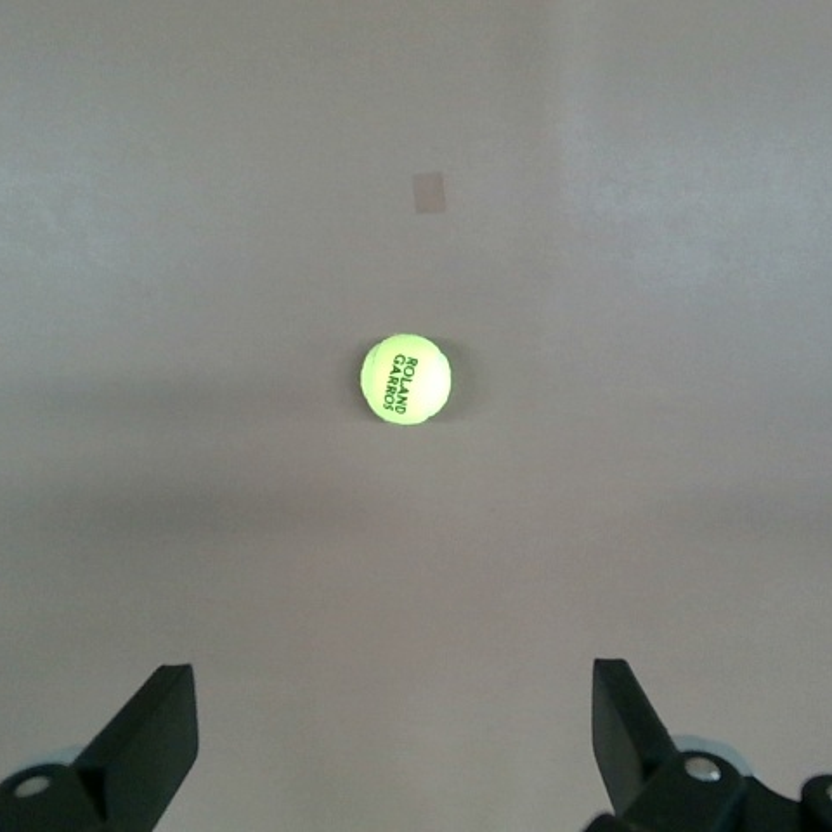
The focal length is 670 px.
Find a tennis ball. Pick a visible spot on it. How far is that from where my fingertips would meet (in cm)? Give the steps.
Where the fingertips would meet: at (398, 677), depth ≈ 16.4 cm
Tennis ball: at (406, 371), depth ≈ 48.8 cm
Forward = object depth - fingertip depth = 48.8 - 16.4 = 32.4 cm
Right of the fingertips ≈ -1.4 cm
Down from the fingertips ≈ -10.0 cm
Straight-line distance = sqrt(forward^2 + right^2 + down^2) = sqrt(32.4^2 + (-1.4)^2 + (-10.0)^2) = 33.9 cm
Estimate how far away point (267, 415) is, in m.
0.555
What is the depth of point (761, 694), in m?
0.612
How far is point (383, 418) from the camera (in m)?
0.513
